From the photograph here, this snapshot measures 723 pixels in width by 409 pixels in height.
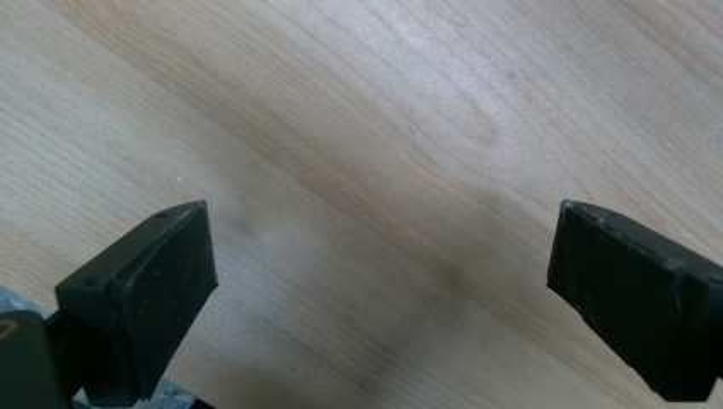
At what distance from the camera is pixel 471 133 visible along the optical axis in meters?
0.106

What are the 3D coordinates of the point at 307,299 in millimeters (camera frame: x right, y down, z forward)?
(-16, 30, 115)

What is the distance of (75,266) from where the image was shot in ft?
0.375

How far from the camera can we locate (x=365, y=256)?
0.370ft

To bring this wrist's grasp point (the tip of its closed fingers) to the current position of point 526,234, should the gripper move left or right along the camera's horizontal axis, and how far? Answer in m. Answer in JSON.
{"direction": "right", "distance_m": 0.041}

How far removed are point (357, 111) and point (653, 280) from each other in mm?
77

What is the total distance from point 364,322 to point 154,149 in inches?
3.21

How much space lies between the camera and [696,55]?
10.3cm

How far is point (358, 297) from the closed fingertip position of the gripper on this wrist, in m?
0.024

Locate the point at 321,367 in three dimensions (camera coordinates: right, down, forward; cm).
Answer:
(-1.3, 5.3, 11.9)

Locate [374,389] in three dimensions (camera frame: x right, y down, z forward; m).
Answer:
(0.004, 0.061, 0.121)

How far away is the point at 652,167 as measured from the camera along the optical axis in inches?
4.28

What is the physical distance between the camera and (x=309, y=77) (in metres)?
0.103

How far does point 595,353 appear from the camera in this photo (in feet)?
0.391

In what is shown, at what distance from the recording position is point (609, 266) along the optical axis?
72 mm

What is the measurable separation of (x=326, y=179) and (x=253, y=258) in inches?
1.31

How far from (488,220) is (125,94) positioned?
11.1 centimetres

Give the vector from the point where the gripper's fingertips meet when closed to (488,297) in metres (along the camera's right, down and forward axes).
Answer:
(0.031, 0.023, 0.003)

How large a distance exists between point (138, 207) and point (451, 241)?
0.309 ft

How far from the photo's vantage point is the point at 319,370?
4.71 inches

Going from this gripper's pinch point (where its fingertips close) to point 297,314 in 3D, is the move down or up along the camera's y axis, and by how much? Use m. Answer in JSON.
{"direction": "down", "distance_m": 0.028}

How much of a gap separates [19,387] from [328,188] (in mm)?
76
